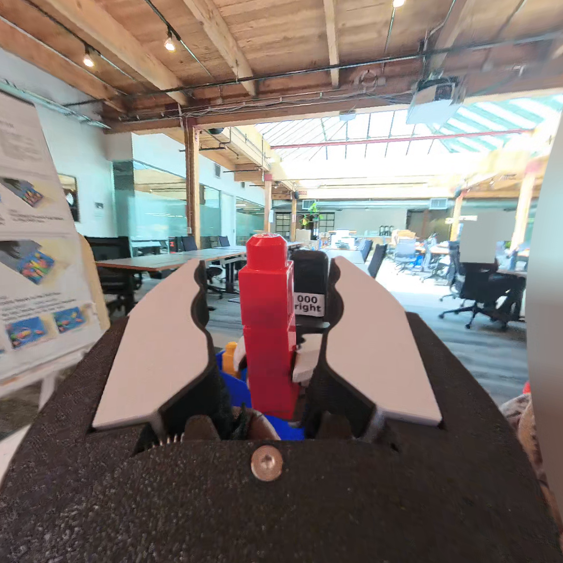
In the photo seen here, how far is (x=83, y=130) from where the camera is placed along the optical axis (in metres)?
4.520

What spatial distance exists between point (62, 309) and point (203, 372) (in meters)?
0.488

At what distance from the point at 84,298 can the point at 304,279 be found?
1.343 feet

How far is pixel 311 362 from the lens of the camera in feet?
0.641

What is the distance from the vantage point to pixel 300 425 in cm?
21.7

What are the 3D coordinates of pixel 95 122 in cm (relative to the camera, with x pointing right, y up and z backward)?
(-322.5, 273.3, -437.5)

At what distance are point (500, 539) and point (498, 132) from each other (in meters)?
6.588

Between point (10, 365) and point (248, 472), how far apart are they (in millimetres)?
473

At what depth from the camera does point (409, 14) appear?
2.918 metres

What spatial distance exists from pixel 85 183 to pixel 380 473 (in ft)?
20.220

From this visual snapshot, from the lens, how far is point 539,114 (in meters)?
4.534

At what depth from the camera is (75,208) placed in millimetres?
4537

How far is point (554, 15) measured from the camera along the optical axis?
2963 millimetres

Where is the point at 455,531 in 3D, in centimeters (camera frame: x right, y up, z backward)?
(2.7, -3.9, -4.4)

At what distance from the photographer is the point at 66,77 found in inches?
142.62

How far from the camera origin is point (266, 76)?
3.341 metres

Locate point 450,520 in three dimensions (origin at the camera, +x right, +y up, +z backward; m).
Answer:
(0.026, -0.038, -0.045)
